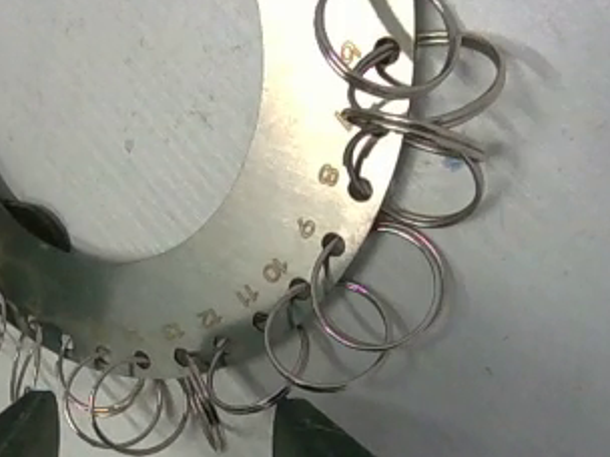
Input: Find the distance between pixel (195, 1) and the camera.
Output: about 15.1 centimeters
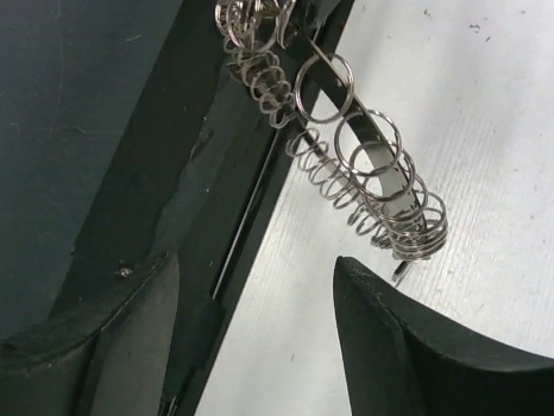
Input: Find the distance between pixel (170, 130) and the camera.
Output: about 42.3 centimeters
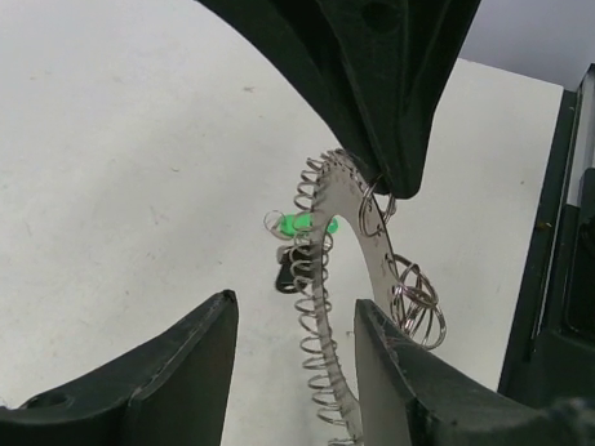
Input: Find the distance between pixel (211, 387) and the camera.
Output: about 11.3 centimeters
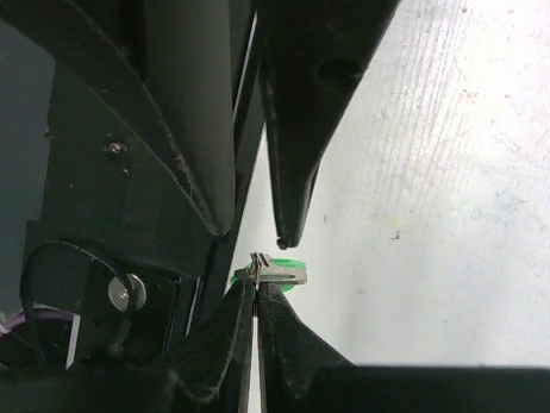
Input: Find the distance between pixel (197, 286) and the camera.
Output: about 34.6 centimeters
